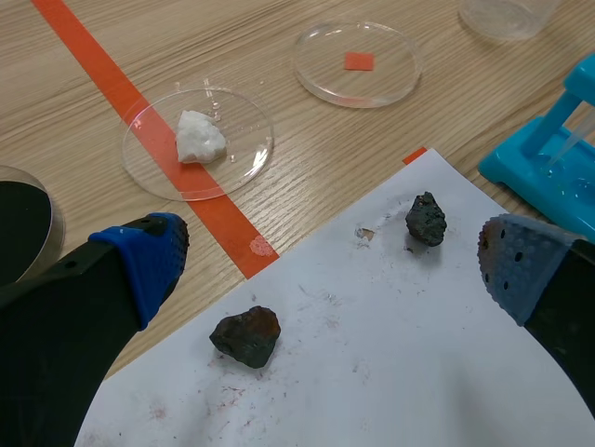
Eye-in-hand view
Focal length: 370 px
Could you tell me the width of the dark grey rock at x=427, y=219 (cm)? Use a full sentence.

For the dark grey rock at x=427, y=219, the width is 1.8 centimeters.

What depth does the camera see the dark grey rock at x=427, y=219 at (cm)? Use a full sentence.

The camera sees the dark grey rock at x=427, y=219 at a depth of 17.9 centimeters.

Does the dark-filled dish or the white paper sheet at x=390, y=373 sit farther from the camera? Use a full sentence.

In terms of distance to the camera, between the dark-filled dish and the white paper sheet the larger belongs to the dark-filled dish.

For my lab report, what is the width of the reddish-brown rock at x=246, y=336 (cm)? Use a full sentence.

The breadth of the reddish-brown rock at x=246, y=336 is about 2.4 centimeters.

Distance of the dark-filled dish at x=59, y=224 relative to the dark grey rock at x=427, y=219 (cm)? Use a full sentence.

Measured point to point, the dark grey rock at x=427, y=219 and the dark-filled dish are 18.8 centimeters apart.

Tell me how far into the scene the reddish-brown rock at x=246, y=336 sits, measured from the camera. Answer in cm. Use a full sentence.

The distance between the camera and the reddish-brown rock at x=246, y=336 comes out to 14.9 centimeters.

